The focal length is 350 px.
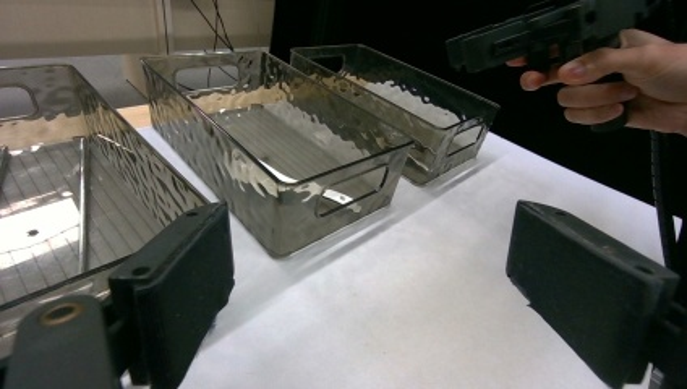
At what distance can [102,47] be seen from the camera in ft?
4.222

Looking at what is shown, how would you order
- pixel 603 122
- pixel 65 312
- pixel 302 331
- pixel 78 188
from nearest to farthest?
pixel 65 312, pixel 302 331, pixel 603 122, pixel 78 188

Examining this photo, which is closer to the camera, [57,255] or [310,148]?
[57,255]

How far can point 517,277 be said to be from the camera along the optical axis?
0.087 m

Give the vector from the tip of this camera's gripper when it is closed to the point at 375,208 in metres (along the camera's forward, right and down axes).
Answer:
(0.238, 0.022, 0.006)

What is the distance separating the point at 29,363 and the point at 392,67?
22.47 inches

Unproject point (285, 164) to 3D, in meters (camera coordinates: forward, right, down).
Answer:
(0.393, -0.064, -0.034)

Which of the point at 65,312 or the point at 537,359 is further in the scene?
the point at 537,359

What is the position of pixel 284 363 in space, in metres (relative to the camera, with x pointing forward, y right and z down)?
(0.218, -0.037, 0.105)

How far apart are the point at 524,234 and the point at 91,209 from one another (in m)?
0.320

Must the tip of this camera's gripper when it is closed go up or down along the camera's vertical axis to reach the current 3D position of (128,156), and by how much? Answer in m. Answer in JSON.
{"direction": "up", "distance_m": 0.039}

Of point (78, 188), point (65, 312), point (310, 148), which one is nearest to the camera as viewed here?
point (65, 312)

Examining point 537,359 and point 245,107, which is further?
point 245,107

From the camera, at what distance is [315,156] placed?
0.419 meters

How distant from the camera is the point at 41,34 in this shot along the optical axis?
3.858 feet

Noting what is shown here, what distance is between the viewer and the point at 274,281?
0.267 m

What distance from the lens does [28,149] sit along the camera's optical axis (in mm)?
329

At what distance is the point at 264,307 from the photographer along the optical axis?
247 mm

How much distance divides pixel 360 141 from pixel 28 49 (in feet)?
4.637

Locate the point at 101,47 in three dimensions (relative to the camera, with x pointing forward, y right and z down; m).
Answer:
(1.285, -0.894, -0.542)

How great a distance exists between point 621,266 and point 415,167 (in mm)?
349

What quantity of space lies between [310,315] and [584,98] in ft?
0.870

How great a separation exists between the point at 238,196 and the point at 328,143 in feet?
0.528

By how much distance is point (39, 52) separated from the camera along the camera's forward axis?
1.200 metres

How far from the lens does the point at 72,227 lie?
0.878ft

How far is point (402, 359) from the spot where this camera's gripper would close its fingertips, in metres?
0.163

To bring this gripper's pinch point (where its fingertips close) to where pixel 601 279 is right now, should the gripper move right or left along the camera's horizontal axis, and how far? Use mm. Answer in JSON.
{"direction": "right", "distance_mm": 39}
